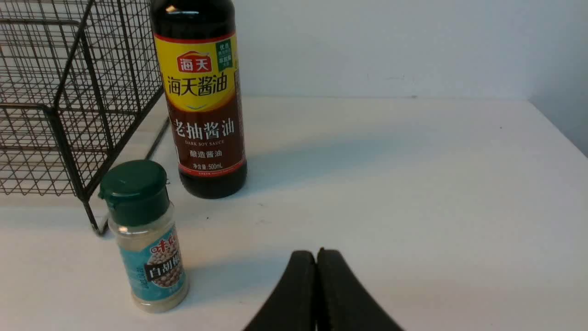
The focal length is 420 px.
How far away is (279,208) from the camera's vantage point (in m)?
0.389

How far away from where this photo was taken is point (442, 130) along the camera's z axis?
52.0 centimetres

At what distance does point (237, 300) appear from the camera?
0.300 metres

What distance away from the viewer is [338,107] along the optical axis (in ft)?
1.866

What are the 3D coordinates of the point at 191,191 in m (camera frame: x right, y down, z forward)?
(-0.106, 0.018, 0.400)

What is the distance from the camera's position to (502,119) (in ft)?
1.793

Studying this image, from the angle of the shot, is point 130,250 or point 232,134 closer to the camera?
point 130,250

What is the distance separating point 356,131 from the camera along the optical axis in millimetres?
515

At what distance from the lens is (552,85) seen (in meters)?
0.586

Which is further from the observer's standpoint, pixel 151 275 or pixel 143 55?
pixel 143 55

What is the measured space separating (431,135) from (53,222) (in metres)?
0.411

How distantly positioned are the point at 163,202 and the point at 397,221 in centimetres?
21.1

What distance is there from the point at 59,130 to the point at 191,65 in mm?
103

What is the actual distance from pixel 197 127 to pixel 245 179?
0.094m

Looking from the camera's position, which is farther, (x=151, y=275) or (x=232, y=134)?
(x=232, y=134)

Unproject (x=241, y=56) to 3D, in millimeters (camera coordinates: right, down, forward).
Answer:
(-84, -161, 576)

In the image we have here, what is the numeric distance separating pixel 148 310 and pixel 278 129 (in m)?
0.284

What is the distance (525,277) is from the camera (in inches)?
12.69

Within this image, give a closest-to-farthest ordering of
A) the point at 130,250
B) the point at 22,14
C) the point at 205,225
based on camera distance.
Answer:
the point at 130,250, the point at 205,225, the point at 22,14

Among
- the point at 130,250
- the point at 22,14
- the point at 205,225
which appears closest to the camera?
the point at 130,250

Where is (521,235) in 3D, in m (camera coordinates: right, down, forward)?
(0.190, 0.054, 0.363)

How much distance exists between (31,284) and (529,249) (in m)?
0.392

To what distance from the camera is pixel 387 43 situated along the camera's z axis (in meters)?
0.558
